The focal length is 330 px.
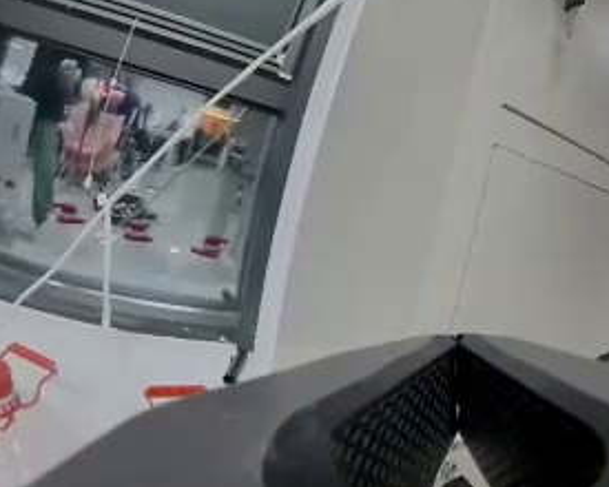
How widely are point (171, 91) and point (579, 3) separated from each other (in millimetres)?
855

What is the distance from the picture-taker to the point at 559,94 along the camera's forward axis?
0.195 m

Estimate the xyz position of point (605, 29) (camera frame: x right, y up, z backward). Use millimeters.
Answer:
(279, 207, -187)

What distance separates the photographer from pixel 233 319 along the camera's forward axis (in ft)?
3.189

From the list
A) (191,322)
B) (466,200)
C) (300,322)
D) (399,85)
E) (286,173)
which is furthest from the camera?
(191,322)

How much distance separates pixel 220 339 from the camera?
0.970 metres

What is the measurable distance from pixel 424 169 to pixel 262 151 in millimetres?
713

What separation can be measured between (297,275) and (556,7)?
1.683 ft

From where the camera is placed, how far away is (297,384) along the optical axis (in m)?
0.089

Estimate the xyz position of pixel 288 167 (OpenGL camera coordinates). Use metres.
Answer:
(-0.043, 0.186, -0.851)

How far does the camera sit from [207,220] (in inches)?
36.27

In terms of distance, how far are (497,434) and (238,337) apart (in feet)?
3.068

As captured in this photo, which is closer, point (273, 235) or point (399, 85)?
point (399, 85)

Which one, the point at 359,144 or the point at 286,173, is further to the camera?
the point at 286,173

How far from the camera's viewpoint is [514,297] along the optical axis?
0.763ft

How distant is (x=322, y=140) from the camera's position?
574 millimetres

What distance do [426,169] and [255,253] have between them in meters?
0.716

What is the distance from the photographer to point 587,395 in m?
0.055

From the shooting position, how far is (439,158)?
0.211m

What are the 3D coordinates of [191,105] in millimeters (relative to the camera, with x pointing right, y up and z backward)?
(-289, 315, -811)

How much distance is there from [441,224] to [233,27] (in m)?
0.858

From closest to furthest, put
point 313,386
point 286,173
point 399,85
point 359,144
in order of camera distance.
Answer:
1. point 313,386
2. point 399,85
3. point 359,144
4. point 286,173
